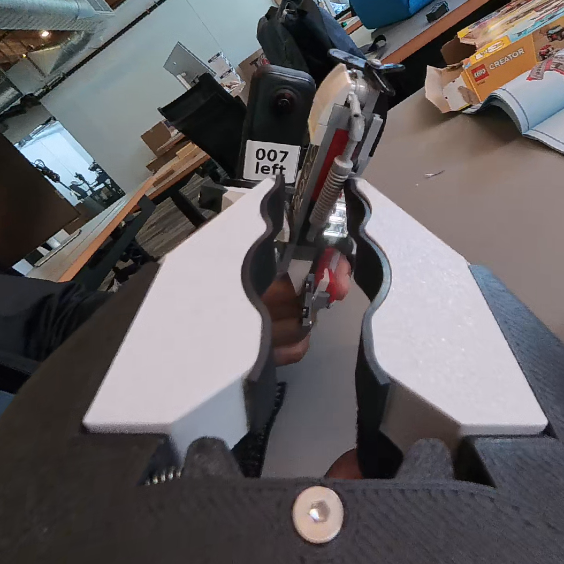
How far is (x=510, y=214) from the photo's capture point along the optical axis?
0.30m

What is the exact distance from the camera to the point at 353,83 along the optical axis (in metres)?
0.13

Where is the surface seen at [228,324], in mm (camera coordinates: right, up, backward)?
(-9, -7, -83)

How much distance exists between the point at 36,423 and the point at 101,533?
23 mm

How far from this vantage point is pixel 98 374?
7.6cm

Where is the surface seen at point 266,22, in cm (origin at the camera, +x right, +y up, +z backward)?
(-4.3, 79.1, -120.9)

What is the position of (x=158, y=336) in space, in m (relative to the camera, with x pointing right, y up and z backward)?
(-0.021, -0.009, -0.081)

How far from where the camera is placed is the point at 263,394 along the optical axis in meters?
0.08

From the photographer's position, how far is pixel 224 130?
1604mm

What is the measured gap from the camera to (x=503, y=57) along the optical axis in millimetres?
422

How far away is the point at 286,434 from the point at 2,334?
0.904 ft

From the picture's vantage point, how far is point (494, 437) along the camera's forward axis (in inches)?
2.56

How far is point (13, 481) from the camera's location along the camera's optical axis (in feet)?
0.21

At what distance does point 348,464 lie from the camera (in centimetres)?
24.4
